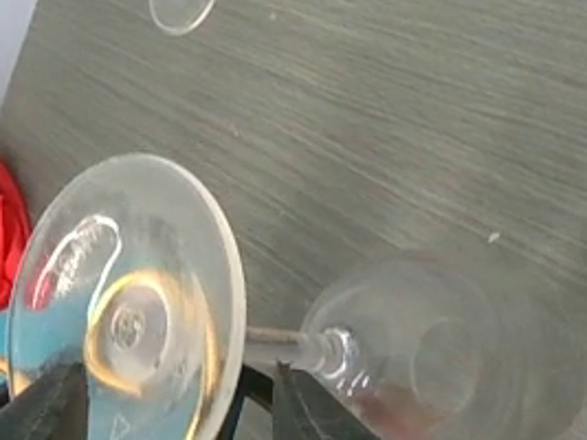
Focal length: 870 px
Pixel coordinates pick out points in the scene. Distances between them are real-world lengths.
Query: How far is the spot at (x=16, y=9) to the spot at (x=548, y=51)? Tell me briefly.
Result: Straight line: 51.8 cm.
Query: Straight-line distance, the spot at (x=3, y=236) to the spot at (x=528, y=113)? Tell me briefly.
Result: Straight line: 40.9 cm.
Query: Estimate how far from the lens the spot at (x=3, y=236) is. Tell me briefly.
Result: Roughly 64.6 cm.
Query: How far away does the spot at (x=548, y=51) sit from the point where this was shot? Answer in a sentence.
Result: Its depth is about 41.0 cm.
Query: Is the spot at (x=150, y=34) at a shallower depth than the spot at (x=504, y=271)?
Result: no
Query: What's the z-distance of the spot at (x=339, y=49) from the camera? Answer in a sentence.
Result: It's 49.0 cm away.
